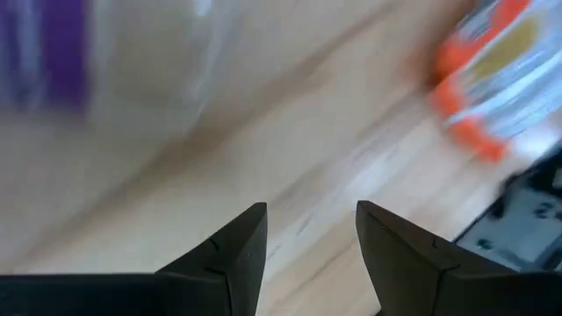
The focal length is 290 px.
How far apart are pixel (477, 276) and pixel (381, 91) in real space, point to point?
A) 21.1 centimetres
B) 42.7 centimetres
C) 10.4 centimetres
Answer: C
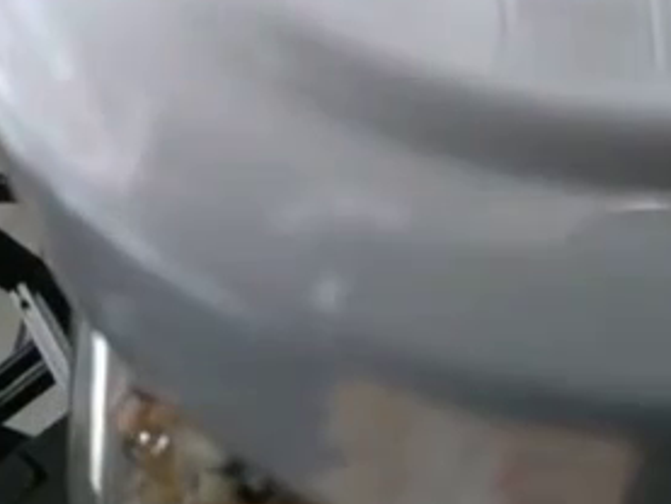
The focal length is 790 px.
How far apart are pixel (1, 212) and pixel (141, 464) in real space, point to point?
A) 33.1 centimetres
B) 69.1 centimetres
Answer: B
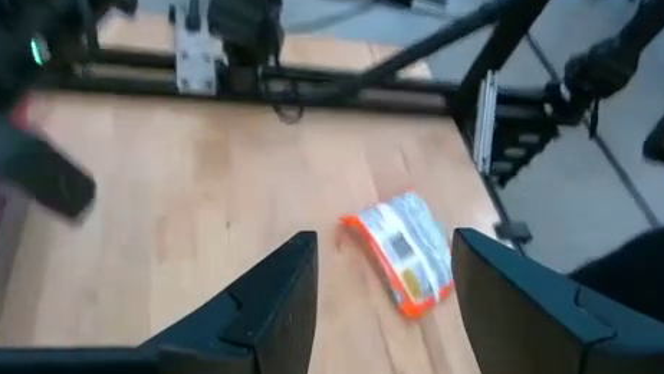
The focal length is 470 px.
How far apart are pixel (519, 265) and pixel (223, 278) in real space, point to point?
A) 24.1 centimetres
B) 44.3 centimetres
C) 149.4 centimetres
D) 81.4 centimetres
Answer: B
